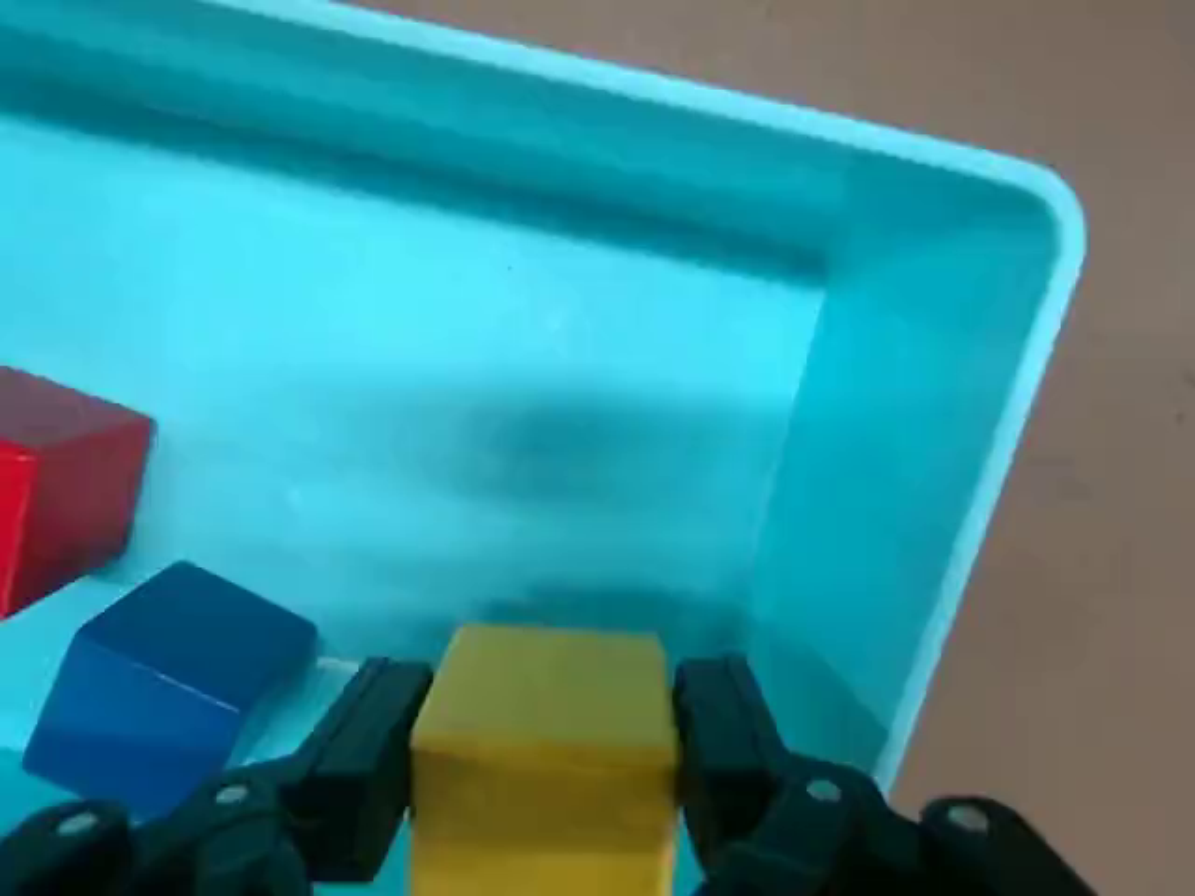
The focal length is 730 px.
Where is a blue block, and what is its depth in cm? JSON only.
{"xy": [180, 661], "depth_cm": 19.7}
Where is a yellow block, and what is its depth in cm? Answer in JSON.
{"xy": [540, 745], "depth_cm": 11.8}
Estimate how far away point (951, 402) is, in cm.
14.3
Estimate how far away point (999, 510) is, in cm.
23.7
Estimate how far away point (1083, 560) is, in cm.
24.2
